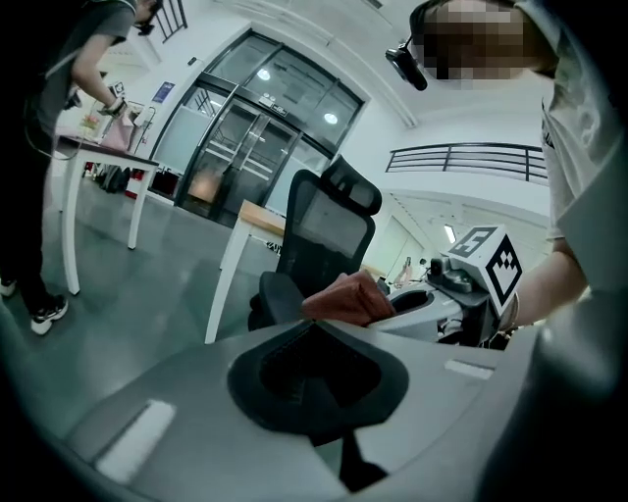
Question: So how far away from us is pixel column 252, row 171 in this picture? Tell me briefly.
Answer: Estimated at 2.63 m.

Question: So how far away from us is pixel column 357, row 129 in this picture? Tell me briefly.
Answer: Estimated at 2.89 m.

Question: So how far away from us is pixel column 319, row 237 in this picture? Tell me briefly.
Answer: Estimated at 0.58 m.

Question: So how far away from us is pixel column 248, row 293 in this picture? Tell me briefly.
Answer: Estimated at 1.27 m.

